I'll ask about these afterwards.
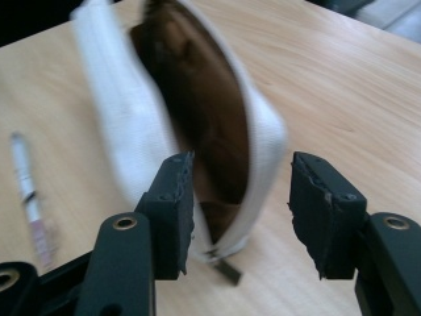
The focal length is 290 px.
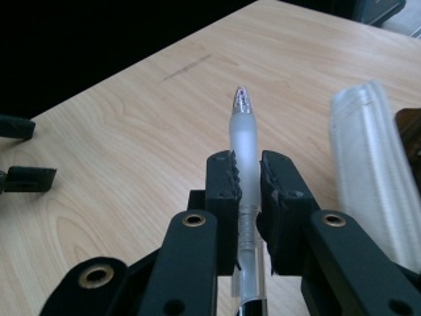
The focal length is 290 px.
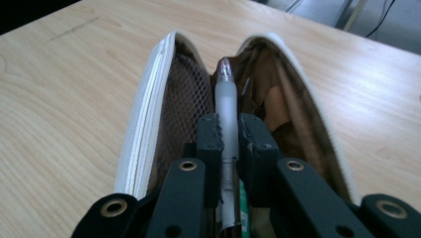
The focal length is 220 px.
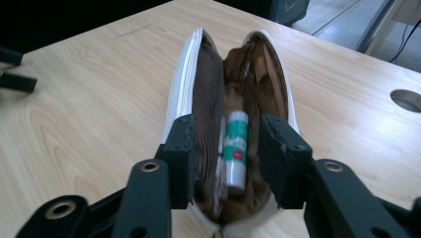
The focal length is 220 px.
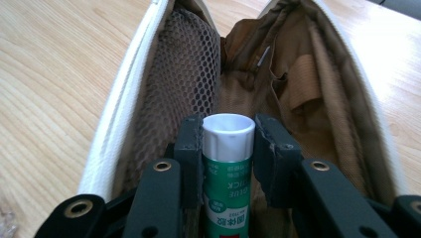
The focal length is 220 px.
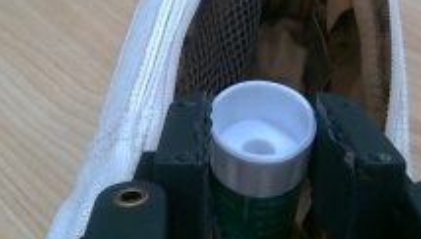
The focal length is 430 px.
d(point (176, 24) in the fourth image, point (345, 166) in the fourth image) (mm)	478
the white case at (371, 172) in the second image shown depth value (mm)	126
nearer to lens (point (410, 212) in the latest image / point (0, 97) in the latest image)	point (410, 212) in the latest image
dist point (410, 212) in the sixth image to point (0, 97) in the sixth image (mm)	250
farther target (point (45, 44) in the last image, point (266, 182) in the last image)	point (45, 44) in the last image
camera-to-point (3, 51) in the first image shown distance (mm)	378
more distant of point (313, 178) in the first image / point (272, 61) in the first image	point (272, 61) in the first image
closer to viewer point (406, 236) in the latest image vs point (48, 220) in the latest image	point (406, 236) in the latest image
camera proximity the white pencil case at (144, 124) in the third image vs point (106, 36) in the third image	white pencil case at (144, 124) in the third image
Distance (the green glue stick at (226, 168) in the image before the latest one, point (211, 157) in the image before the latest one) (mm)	8
